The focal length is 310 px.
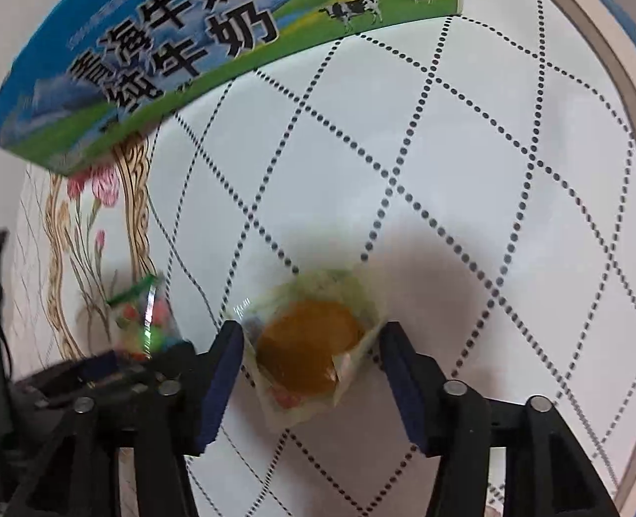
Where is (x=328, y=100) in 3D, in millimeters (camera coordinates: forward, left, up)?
(141, -6, 80)

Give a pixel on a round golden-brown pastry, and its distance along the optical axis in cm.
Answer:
(308, 344), 12.5 cm

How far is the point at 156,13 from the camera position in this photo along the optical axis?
0.094m

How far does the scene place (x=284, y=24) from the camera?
123 mm

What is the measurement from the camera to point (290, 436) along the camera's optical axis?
5.60 inches

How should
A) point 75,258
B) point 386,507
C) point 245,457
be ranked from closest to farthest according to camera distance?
1. point 386,507
2. point 245,457
3. point 75,258

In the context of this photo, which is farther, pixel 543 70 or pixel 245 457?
pixel 245 457

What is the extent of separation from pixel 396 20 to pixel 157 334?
0.234 metres

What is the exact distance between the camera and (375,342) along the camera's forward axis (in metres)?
0.129

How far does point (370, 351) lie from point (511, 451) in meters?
0.078

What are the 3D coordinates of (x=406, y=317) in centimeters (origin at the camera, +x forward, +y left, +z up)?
(12.4, -3.7, -2.5)

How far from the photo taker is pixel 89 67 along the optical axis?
10.7 cm

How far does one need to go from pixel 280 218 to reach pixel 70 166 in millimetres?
196

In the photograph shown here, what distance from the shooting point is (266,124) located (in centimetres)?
15.3

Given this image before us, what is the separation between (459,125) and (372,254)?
7.1 centimetres

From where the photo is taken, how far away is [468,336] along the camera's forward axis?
0.114m

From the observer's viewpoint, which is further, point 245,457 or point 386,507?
point 245,457

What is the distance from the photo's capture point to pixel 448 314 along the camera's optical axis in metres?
0.117
